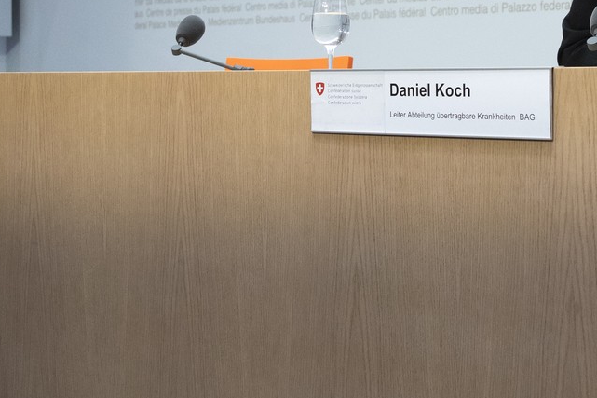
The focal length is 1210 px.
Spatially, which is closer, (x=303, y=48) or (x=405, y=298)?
(x=405, y=298)

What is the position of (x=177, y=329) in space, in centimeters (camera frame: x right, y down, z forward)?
(-23, 24, 224)

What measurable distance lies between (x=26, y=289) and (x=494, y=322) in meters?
1.02

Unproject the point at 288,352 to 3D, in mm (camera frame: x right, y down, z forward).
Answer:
(-19, 267, 2109)

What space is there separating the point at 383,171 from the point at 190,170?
1.30 ft

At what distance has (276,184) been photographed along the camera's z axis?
6.89 feet

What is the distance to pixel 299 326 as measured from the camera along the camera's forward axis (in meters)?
2.09

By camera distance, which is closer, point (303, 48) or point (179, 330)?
point (179, 330)

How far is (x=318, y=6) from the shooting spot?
7.92ft

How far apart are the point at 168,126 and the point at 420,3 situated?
2.94 m

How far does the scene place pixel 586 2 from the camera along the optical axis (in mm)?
3109

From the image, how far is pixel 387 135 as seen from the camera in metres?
1.96

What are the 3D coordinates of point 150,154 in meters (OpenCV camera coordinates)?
(-0.28, -0.08, 2.24)

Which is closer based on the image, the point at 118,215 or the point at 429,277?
the point at 429,277

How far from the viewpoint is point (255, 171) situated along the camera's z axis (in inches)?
83.6

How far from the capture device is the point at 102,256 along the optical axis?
2332 mm

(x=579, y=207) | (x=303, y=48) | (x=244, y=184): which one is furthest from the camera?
(x=303, y=48)

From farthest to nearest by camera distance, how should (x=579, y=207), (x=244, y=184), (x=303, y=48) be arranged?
(x=303, y=48), (x=244, y=184), (x=579, y=207)

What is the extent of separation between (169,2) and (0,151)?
363cm

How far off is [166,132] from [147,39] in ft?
13.0

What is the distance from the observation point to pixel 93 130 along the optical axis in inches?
91.5

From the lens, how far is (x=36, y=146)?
7.91ft

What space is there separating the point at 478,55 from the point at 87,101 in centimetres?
278
